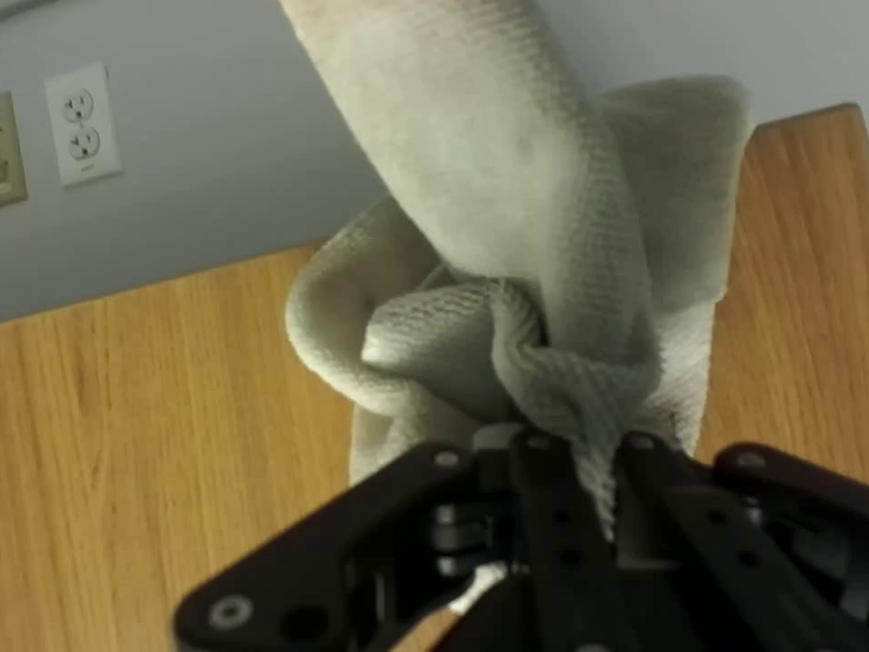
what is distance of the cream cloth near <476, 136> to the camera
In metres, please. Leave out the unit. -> 0.148
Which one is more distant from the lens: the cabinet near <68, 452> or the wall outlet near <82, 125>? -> wall outlet
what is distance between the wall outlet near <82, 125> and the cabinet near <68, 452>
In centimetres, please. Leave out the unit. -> 55.4
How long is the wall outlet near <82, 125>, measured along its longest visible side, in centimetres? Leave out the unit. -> 11.8
